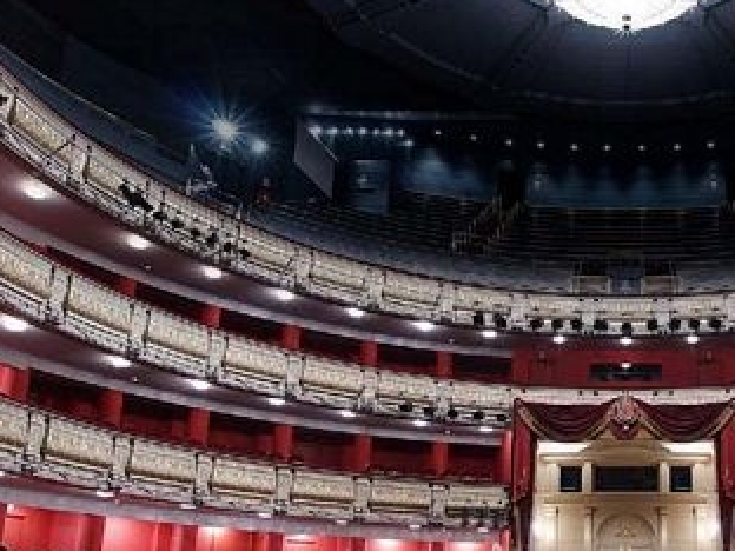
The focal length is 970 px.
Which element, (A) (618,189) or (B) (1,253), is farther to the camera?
(A) (618,189)

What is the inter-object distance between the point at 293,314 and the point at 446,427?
4.38 m

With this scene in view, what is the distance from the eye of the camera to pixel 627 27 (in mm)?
15734

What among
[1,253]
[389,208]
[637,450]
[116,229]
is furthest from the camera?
[389,208]

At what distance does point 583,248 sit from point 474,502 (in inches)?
329

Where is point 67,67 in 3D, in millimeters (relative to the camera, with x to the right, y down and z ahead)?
(-6390, -4405, 21258)

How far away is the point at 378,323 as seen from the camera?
22.9m

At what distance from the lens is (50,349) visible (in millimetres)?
16574

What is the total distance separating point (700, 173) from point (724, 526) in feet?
35.1

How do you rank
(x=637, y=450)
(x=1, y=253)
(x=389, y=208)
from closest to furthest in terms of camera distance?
(x=1, y=253) → (x=637, y=450) → (x=389, y=208)

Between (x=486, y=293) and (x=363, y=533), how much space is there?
678cm

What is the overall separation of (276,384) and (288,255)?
3192mm

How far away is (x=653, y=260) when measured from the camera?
84.2 ft

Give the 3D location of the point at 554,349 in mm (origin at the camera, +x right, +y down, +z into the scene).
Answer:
(4713, 1877, 24236)

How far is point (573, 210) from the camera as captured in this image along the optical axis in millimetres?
26829

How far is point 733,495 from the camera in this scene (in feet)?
64.9

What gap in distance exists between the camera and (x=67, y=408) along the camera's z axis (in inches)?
712

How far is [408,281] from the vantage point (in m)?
23.4

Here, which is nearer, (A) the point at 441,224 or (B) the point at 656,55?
(B) the point at 656,55

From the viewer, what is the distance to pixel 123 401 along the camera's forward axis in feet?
62.7

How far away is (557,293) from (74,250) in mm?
11952

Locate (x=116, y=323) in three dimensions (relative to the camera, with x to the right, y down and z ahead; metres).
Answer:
(-4.45, 0.87, 17.32)
